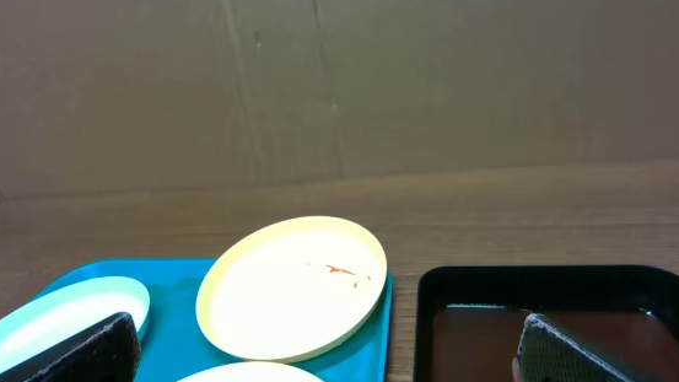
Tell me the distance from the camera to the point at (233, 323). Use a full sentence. Along the camera's viewing axis, the point at (233, 323) is 364 mm out.
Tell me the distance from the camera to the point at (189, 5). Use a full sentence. The camera sees the point at (189, 5) at a depth of 598 mm.
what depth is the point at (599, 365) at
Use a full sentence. From where the picture was taken, the point at (599, 365) is about 70 mm away.
